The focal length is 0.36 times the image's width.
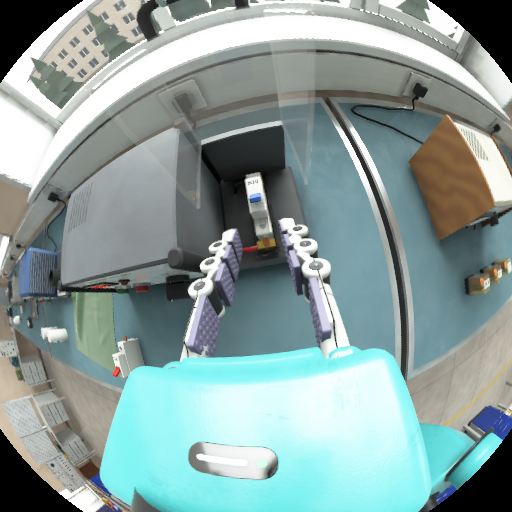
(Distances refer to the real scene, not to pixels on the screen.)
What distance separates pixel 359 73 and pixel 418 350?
59.3 centimetres

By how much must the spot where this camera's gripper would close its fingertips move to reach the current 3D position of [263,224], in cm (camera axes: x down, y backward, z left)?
(-2.7, -5.9, -0.5)

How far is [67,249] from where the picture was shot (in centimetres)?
16.4

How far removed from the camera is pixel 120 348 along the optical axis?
0.251 m

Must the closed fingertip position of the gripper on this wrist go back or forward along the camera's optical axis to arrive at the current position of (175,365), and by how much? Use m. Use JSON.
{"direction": "back", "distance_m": 0.091}

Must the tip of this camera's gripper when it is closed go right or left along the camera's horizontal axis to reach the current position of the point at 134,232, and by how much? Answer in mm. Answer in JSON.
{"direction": "left", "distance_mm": 112}

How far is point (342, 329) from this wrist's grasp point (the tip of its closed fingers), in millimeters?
98

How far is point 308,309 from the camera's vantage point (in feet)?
0.851

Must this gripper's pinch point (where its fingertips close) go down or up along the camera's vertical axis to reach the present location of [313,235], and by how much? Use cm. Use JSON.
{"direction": "up", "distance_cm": 2.3}

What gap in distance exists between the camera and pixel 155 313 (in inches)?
11.73

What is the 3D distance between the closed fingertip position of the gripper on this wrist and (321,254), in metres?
0.152

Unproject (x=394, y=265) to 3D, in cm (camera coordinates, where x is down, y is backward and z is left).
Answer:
(1.7, -26.2, -24.2)

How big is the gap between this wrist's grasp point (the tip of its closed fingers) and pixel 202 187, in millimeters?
116

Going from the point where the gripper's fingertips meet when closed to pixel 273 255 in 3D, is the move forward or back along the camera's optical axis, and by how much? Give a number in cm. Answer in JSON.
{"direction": "forward", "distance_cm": 10.0}

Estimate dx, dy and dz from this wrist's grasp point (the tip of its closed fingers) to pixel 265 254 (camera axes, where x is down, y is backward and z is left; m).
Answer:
(0.006, -0.095, -0.009)

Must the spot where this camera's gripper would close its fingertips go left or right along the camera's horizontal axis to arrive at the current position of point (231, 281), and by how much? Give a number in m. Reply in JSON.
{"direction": "left", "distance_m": 0.019}

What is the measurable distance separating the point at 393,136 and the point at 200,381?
49.7 cm

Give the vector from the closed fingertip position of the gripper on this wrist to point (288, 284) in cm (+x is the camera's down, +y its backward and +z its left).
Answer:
(5.0, -12.0, -4.5)

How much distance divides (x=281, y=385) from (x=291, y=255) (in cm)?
7.9

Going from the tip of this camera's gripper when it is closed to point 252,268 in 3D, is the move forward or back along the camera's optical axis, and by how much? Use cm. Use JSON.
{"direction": "forward", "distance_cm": 13.2}
